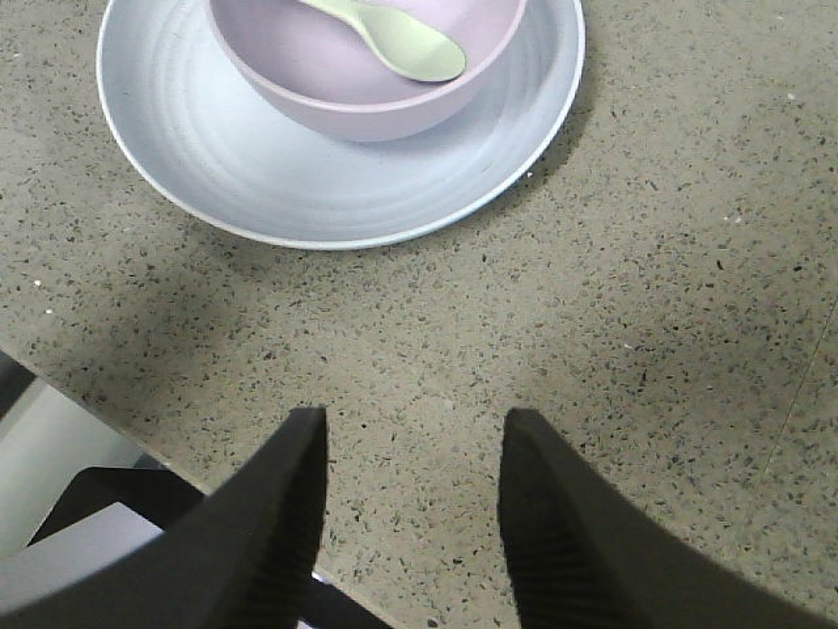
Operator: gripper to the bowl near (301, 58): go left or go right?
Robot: Left
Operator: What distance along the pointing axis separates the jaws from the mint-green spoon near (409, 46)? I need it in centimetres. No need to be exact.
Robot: 24 centimetres
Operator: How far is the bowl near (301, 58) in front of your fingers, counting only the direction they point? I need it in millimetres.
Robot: 237 millimetres
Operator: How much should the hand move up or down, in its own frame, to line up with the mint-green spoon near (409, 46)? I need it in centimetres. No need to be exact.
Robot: Up: 7 centimetres
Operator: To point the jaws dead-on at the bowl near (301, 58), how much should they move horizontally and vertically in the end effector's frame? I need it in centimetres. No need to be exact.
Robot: Left: 6 centimetres, then up: 7 centimetres
